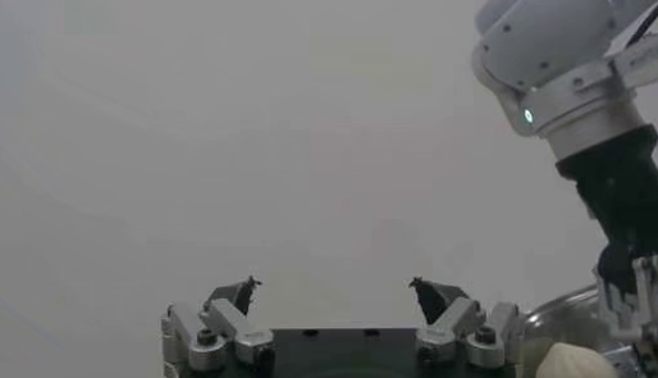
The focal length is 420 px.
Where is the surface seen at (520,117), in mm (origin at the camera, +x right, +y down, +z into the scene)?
(161, -60, 363)

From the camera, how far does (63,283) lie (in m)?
0.636

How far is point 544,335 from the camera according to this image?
1.616 ft

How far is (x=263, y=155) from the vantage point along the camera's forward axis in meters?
0.699

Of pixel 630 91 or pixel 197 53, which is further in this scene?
pixel 197 53

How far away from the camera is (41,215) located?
64.0cm

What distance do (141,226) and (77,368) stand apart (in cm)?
23.8

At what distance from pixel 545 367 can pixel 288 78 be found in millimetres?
548

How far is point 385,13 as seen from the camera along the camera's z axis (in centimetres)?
74.6

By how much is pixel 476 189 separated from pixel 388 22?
0.330m

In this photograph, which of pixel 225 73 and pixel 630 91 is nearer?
pixel 630 91

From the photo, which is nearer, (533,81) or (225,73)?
(533,81)

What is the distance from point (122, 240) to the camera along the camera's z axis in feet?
2.143

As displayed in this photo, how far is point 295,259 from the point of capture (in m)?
0.682

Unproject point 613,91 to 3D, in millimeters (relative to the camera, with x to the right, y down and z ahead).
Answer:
(201, -69, 307)

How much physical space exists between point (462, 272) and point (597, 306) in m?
0.248

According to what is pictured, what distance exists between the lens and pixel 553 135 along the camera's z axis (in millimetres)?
336

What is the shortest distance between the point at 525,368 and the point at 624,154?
11.30 inches

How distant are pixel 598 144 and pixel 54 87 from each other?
0.738 meters

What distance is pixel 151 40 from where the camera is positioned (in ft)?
2.242

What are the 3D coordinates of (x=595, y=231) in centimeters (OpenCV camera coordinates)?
(46.6, 7.4, 75.5)
